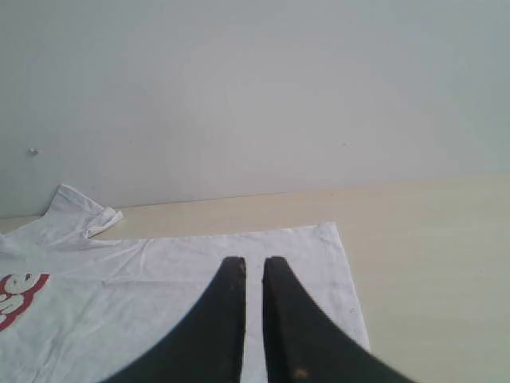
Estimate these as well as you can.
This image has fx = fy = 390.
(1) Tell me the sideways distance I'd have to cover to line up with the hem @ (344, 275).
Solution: 11.1 cm right
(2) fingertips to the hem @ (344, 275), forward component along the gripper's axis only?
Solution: 29.2 cm
